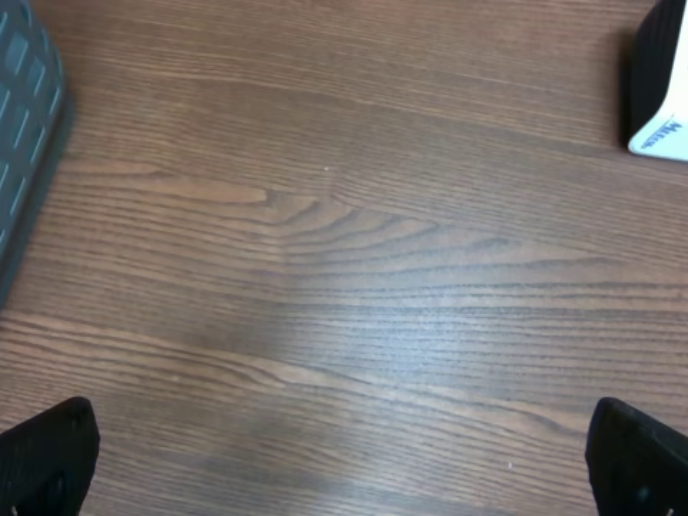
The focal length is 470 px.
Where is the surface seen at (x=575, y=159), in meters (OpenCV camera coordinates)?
(0.188, -0.080, 0.381)

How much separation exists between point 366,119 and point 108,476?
317 mm

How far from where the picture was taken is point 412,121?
37.8 cm

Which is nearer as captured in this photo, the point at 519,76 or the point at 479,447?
the point at 479,447

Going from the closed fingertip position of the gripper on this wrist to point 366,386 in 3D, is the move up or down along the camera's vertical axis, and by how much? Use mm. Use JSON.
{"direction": "down", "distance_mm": 56}

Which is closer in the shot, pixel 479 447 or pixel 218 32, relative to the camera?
pixel 479 447

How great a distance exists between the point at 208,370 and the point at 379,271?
141 mm

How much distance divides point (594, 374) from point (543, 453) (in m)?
0.069

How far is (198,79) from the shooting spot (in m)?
0.372

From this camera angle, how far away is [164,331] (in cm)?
32.5

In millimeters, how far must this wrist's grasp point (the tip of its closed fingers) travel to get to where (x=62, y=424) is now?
50

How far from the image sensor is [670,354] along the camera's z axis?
349mm

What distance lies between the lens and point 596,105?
0.394 metres

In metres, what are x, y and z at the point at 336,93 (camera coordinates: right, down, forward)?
(-0.007, -0.133, 0.378)

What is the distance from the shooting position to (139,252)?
13.25 inches

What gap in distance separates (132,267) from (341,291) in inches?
6.01

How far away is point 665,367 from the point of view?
347mm

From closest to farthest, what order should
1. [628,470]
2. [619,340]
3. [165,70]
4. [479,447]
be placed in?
[628,470] < [479,447] < [619,340] < [165,70]

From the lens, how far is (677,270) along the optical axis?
1.198 feet

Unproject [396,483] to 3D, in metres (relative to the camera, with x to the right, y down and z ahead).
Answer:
(0.035, 0.153, 0.314)

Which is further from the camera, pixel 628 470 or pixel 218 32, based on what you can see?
pixel 218 32

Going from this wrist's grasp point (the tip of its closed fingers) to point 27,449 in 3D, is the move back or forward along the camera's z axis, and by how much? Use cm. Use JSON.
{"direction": "back", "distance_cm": 2.2}

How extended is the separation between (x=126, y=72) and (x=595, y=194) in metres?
0.389

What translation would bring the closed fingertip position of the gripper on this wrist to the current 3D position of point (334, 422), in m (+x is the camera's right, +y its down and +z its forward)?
(-0.004, 0.079, 0.225)

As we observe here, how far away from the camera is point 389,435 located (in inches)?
12.64

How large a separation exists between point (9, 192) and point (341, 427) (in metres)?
0.261

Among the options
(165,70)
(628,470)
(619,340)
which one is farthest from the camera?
(165,70)
